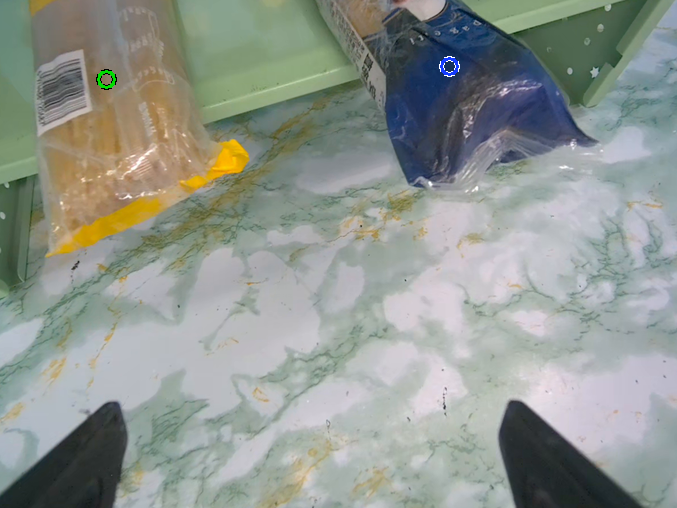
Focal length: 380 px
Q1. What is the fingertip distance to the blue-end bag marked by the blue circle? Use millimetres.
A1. 125 mm.

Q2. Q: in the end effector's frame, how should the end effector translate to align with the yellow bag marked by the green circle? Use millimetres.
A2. Left 84 mm, up 58 mm.

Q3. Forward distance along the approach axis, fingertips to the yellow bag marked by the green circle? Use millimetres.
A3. 106 mm.

